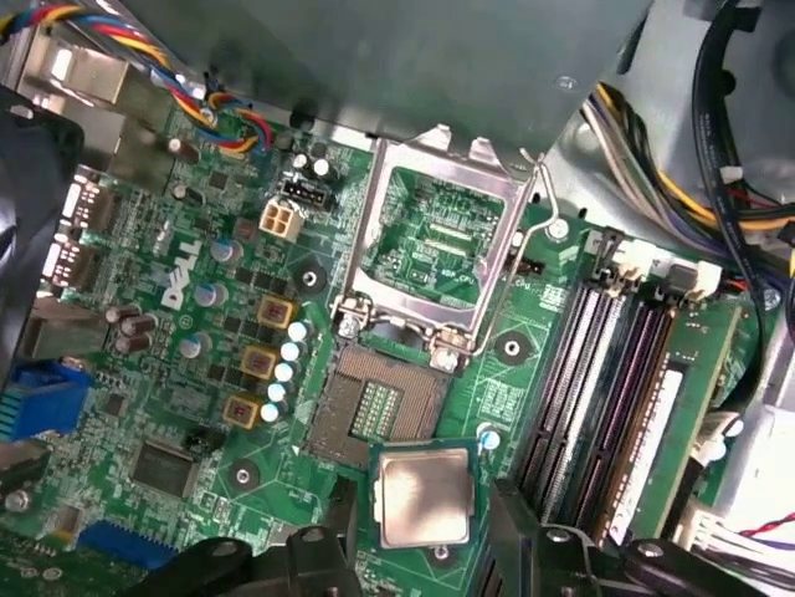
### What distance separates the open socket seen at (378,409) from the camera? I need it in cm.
17.3 cm

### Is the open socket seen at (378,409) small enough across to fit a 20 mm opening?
No

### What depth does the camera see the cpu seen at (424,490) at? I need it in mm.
164 mm

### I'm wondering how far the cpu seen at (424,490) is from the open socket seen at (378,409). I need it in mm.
31 mm

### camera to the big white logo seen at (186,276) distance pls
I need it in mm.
181 mm

